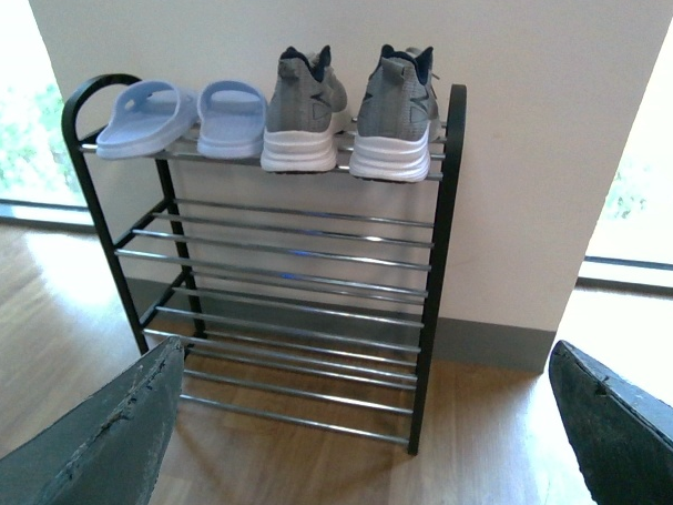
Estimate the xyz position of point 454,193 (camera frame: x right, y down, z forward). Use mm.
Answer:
(119, -59, 449)

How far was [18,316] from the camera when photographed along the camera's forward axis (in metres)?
1.073

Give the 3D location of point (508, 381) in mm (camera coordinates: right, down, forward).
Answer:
(347, 260, 892)

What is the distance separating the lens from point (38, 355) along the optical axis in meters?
0.962

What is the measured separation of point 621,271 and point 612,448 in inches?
51.08

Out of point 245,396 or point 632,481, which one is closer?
point 632,481

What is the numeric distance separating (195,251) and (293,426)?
39.8 centimetres

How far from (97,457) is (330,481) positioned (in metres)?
0.751

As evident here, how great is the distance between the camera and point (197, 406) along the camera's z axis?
2.778 feet

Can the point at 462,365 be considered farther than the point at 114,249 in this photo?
Yes

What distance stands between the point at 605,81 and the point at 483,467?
61.8 cm

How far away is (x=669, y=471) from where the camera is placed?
0.069 m

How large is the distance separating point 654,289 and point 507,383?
1.887 ft

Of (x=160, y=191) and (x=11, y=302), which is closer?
(x=160, y=191)

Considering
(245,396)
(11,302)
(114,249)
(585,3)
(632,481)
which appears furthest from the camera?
(11,302)

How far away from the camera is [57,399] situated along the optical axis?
2.838ft

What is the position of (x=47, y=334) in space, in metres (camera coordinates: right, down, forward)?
(-0.679, 0.193, 1.017)

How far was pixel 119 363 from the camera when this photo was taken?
0.936 metres

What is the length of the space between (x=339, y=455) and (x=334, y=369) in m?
0.173

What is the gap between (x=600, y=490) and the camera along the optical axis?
83 millimetres

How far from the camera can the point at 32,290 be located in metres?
1.159

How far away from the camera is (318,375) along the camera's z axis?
89.3 centimetres

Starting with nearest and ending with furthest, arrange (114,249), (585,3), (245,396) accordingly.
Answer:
1. (585,3)
2. (114,249)
3. (245,396)
